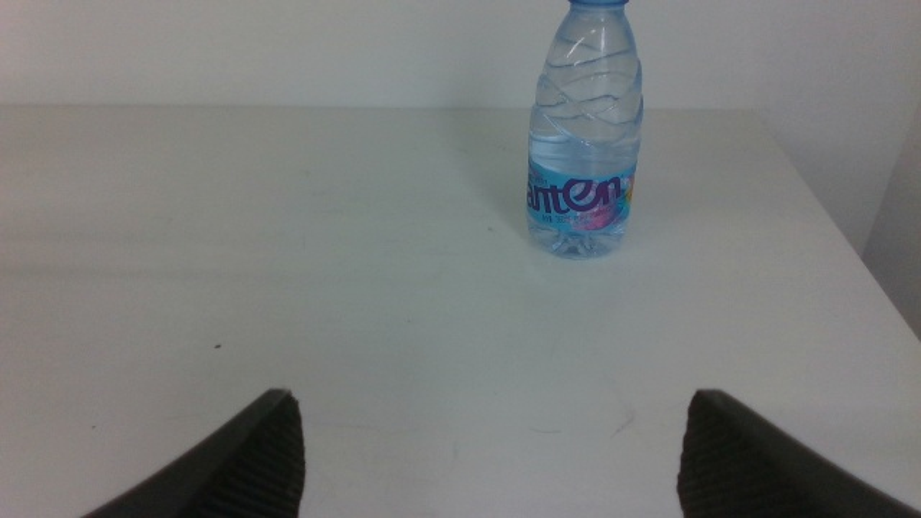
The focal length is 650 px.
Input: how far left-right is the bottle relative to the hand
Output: 2.4 in to the right
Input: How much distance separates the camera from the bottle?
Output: ~13.9 in
